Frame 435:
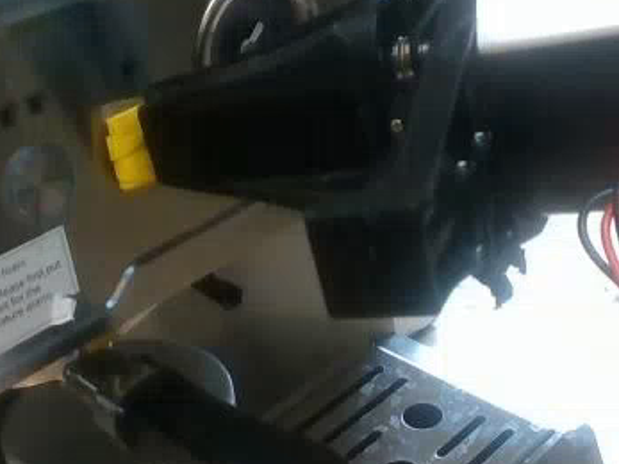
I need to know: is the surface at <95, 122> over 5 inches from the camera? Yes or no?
Yes
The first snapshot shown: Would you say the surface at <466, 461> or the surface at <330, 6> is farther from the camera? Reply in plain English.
Looks like the surface at <466, 461>.
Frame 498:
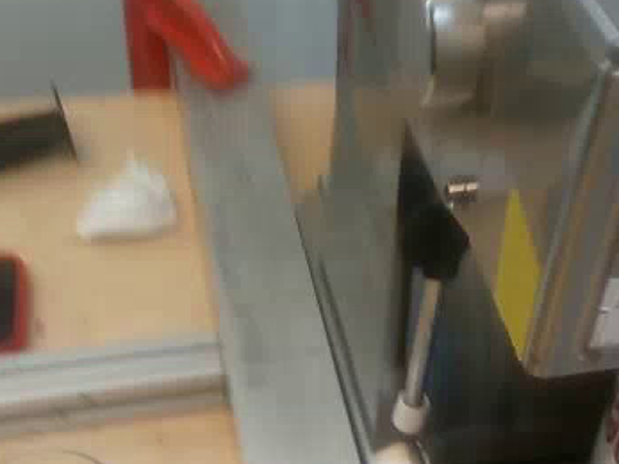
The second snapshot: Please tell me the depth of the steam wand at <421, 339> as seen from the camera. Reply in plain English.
Estimated at 16.3 inches.
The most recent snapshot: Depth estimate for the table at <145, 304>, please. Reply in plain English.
Around 23.5 inches.
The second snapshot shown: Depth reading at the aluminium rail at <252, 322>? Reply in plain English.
20.6 inches from the camera.
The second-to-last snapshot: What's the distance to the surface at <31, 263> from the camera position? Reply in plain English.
It's roughly 10.2 inches from the lens.
